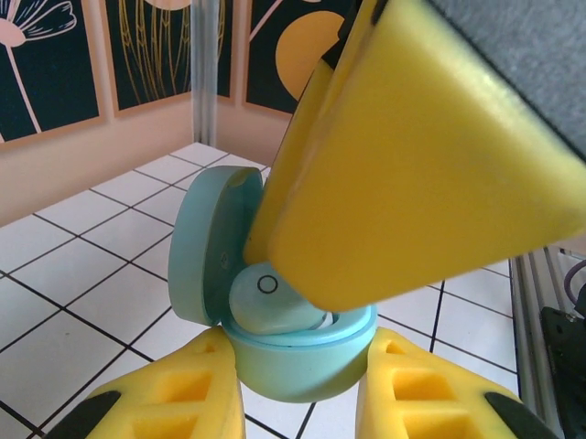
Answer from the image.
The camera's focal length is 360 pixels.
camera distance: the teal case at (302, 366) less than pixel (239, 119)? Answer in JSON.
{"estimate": true}
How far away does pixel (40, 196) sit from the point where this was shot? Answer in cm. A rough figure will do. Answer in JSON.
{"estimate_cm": 57}
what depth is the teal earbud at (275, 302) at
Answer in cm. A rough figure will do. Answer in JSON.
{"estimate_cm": 8}
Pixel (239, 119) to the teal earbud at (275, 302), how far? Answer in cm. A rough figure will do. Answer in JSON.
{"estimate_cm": 82}
